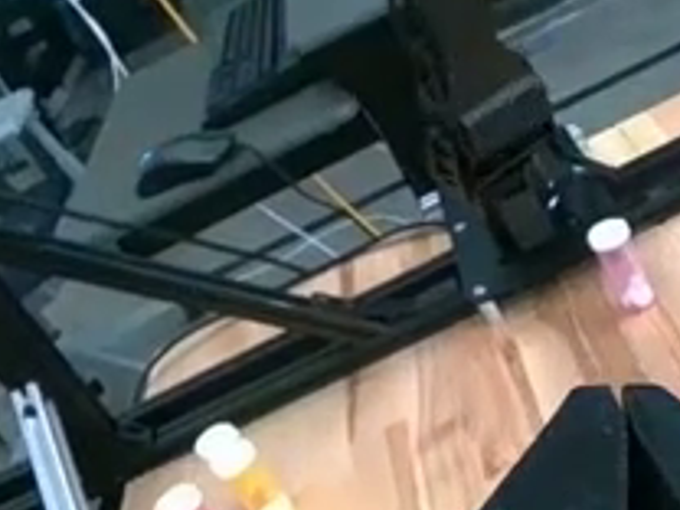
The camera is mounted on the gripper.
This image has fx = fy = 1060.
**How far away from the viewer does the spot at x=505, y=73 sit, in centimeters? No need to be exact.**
About 68 cm

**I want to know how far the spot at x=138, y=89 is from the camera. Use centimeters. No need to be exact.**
About 158 cm

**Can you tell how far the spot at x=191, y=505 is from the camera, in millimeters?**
About 661 mm

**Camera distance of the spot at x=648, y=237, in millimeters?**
About 753 mm

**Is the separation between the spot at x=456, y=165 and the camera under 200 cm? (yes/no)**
Yes

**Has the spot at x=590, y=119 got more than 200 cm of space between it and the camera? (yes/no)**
Yes

